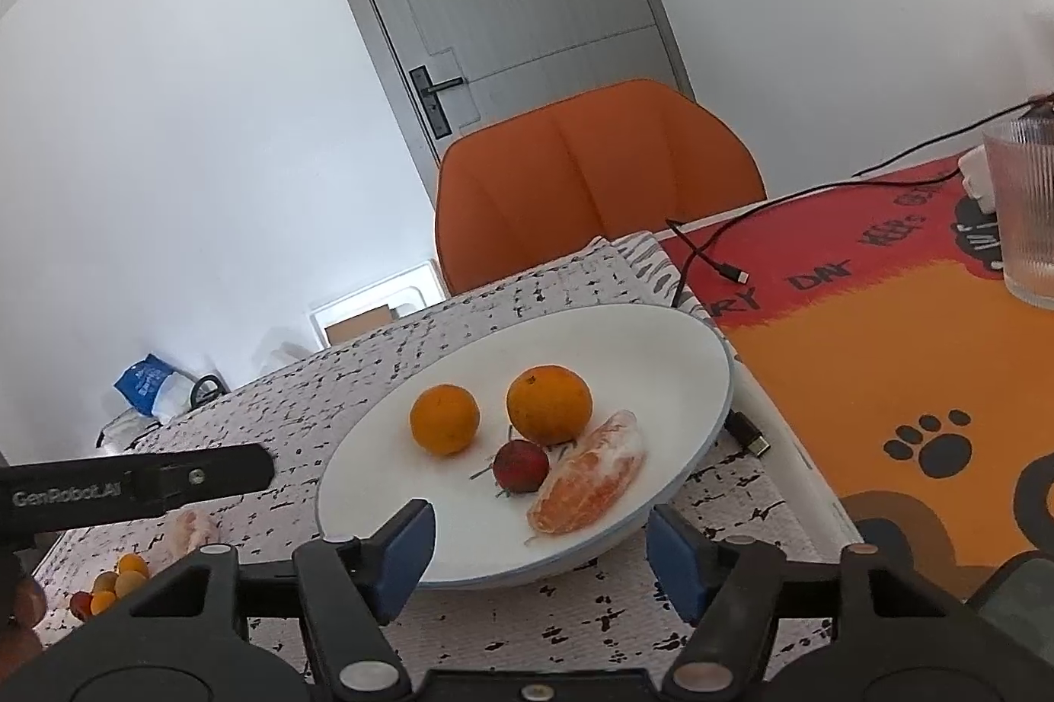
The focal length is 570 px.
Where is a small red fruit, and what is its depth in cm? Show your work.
Location: (519, 467)
Endpoints: (508, 492), (533, 442)
Size in the image = √((533 − 508)² + (492 − 442)²) = 56 px
Actual size ≈ 2.6 cm
Depth = focal length × actual size / size in the image = 570 × 2.6 / 56 = 26.5 cm
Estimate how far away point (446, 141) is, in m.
1.633
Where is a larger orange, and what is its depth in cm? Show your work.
Location: (549, 401)
Endpoints: (509, 415), (590, 394)
Size in the image = √((590 − 509)² + (415 − 394)²) = 84 px
Actual size ≈ 4.1 cm
Depth = focal length × actual size / size in the image = 570 × 4.1 / 84 = 27.8 cm
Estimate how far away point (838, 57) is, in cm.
79.3
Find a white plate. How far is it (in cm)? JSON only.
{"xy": [659, 364], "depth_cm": 28.3}
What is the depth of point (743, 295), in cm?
38.2
